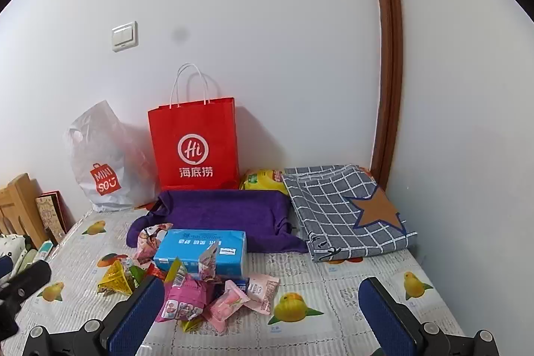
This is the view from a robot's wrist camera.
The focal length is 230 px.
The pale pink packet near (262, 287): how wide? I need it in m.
0.045m.
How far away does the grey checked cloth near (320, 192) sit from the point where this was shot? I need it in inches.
23.8in.
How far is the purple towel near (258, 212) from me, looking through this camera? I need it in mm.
571mm.
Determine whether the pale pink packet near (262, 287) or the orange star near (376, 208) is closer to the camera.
The pale pink packet.
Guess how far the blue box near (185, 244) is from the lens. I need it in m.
0.384m.
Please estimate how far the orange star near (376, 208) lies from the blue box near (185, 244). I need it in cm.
44.6cm.
